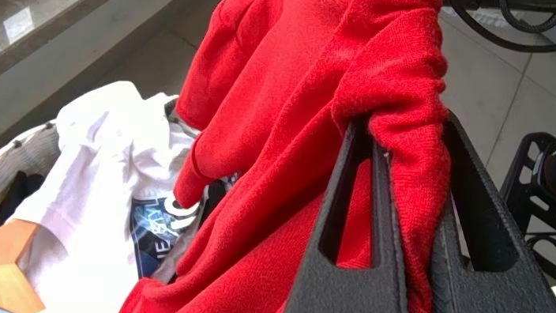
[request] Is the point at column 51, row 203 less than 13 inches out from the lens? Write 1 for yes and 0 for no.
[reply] 0
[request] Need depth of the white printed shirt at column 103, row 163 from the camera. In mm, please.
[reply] 693 millimetres.
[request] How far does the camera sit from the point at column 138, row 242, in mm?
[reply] 656 millimetres.
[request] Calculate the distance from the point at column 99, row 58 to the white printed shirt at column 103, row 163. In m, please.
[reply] 0.472 metres.
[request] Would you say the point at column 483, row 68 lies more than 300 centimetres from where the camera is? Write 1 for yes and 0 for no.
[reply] 0
